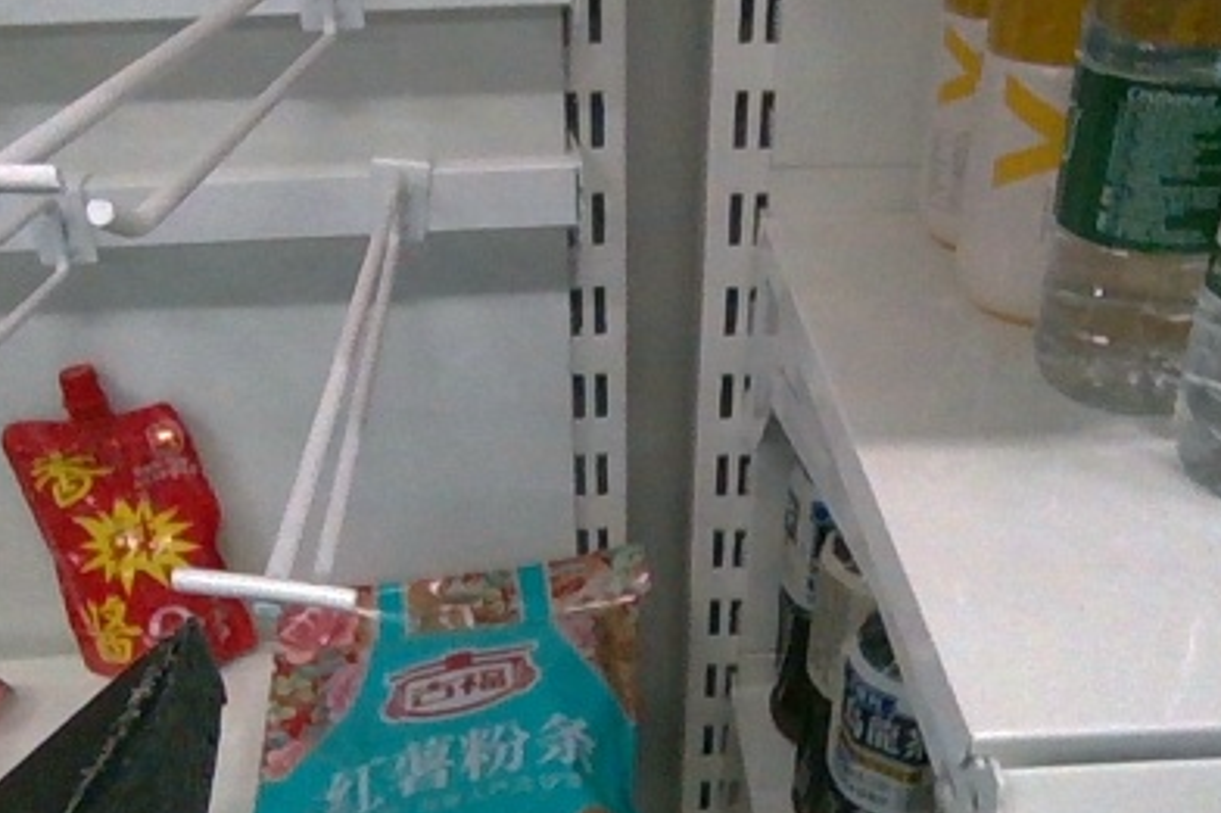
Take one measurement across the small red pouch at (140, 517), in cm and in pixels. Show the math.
Real size ≈ 9.1 cm
Opposite edges: (47, 553), (213, 490)
Apparent size = √((213 - 47)² + (553 - 490)²) = 178 px
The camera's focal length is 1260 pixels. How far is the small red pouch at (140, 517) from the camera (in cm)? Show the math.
Depth = focal length × real size / apparent size = 1260 × 9.1 / 178 = 64.4 cm
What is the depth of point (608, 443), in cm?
67.1
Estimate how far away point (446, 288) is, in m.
0.608
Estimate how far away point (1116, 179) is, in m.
0.395
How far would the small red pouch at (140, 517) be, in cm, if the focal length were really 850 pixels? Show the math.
Depth = focal length × real size / apparent size = 850 × 9.1 / 178 = 43.5 cm
